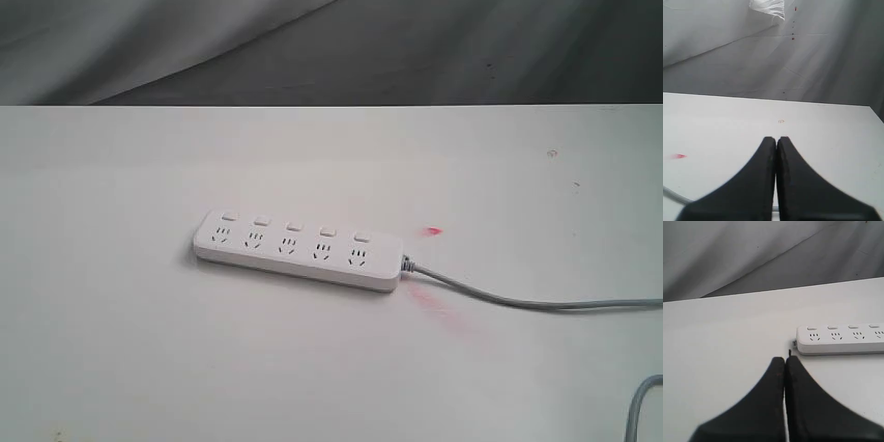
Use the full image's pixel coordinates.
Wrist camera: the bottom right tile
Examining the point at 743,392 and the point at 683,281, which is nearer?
the point at 743,392

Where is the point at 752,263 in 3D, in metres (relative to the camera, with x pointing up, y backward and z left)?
(0.302, -0.996, 0.094)

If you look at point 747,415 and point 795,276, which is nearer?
point 747,415

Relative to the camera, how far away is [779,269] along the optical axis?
1.052m

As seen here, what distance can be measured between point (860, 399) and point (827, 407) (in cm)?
29.4

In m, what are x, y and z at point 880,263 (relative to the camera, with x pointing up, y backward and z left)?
(0.363, -1.175, -0.568)

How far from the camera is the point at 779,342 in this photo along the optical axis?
470 mm

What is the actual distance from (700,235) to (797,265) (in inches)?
17.38

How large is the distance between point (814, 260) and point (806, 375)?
3.463ft

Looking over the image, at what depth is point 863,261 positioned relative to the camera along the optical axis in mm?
1146

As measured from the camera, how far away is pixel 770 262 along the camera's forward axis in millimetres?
1017

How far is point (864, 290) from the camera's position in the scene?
68.1 cm

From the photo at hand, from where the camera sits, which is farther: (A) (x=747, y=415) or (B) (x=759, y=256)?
(B) (x=759, y=256)

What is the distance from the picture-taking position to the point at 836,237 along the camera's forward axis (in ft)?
3.404

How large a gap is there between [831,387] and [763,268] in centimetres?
77.8

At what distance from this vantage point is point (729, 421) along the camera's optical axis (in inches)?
2.53

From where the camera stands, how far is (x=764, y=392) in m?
0.085

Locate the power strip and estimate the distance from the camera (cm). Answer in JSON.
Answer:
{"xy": [862, 338], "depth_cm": 41.1}
